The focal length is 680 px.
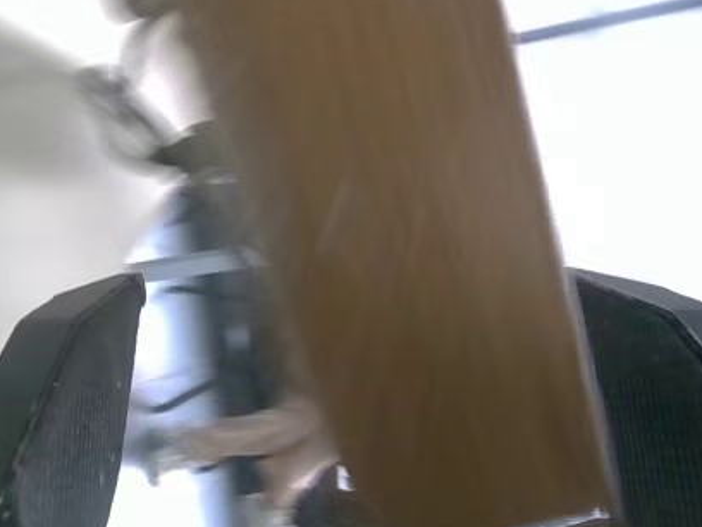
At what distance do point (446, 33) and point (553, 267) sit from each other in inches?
0.93

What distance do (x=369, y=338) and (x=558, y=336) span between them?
0.062 ft

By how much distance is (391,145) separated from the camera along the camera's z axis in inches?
2.56

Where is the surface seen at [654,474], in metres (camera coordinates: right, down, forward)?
(0.033, 0.023, 0.079)

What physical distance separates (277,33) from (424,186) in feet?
0.069

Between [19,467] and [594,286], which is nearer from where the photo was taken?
[19,467]

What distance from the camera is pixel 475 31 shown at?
0.205 feet

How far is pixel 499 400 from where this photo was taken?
0.234ft

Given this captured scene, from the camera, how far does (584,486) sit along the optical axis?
0.072m

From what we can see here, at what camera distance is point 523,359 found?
0.071 m

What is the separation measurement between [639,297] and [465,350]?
2.5 cm

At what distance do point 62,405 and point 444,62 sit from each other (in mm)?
49

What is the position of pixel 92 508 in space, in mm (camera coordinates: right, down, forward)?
(-28, 27, 72)

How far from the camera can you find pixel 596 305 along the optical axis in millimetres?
87

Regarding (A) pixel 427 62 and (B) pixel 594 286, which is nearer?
(A) pixel 427 62

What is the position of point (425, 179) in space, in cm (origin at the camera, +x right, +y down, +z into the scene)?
(0.7, -0.8, 6.5)

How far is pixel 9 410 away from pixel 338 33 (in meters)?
0.047

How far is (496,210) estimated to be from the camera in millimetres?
64

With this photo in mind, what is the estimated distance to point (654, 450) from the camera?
7.9 cm

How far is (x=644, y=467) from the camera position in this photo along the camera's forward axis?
0.080 metres
